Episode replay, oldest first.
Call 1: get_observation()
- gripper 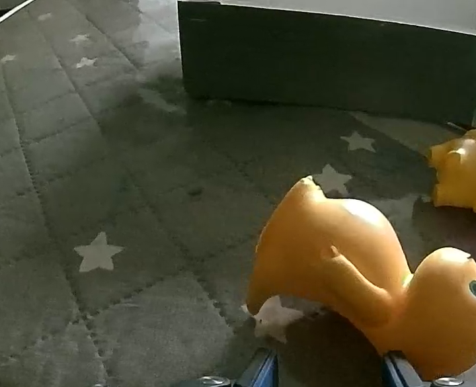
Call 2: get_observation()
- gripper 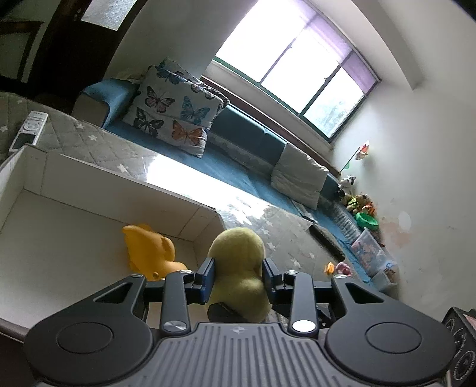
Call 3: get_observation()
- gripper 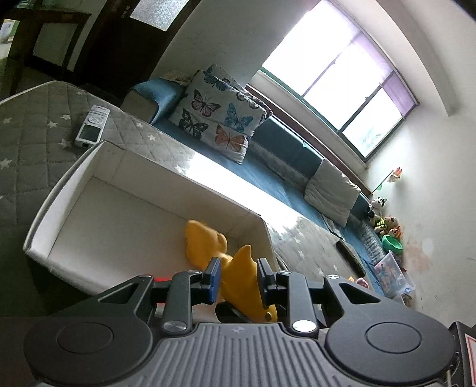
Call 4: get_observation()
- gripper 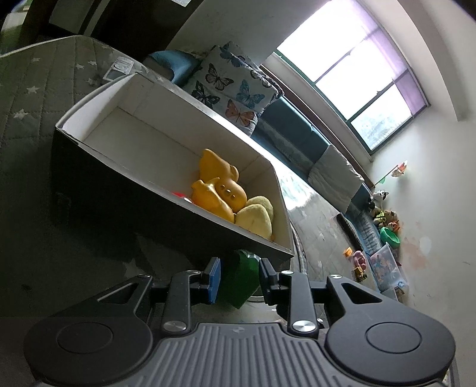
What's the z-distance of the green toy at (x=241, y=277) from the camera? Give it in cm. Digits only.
20.9

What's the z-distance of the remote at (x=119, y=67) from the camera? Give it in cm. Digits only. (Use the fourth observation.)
33.7

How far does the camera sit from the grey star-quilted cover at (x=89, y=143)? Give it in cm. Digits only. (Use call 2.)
34.1

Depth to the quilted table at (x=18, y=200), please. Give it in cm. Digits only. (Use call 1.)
26.7

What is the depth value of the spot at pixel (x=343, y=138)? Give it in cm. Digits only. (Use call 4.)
255.5

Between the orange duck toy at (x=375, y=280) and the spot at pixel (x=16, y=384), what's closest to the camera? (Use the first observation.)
orange duck toy at (x=375, y=280)

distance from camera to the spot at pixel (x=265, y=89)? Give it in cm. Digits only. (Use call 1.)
32.4

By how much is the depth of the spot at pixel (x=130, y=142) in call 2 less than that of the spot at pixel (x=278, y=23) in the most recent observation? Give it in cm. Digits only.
92.0

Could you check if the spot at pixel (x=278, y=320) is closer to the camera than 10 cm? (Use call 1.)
No.

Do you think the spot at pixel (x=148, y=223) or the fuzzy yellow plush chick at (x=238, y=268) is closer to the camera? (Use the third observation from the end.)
fuzzy yellow plush chick at (x=238, y=268)

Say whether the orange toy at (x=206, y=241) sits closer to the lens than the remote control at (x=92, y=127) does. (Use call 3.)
Yes.

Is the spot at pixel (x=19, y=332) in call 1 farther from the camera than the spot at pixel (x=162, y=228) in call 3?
No.

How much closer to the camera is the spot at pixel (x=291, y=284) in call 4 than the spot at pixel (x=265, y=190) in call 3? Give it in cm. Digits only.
143.1

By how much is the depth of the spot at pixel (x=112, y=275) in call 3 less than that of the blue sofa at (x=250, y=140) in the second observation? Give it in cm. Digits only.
164.3

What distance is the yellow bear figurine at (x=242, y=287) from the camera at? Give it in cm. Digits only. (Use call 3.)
14.9

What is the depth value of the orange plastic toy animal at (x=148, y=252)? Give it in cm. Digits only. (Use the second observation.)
21.4

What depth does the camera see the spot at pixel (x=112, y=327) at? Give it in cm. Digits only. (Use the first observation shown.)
19.6

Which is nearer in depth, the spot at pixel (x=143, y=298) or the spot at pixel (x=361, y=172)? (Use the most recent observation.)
spot at pixel (x=143, y=298)

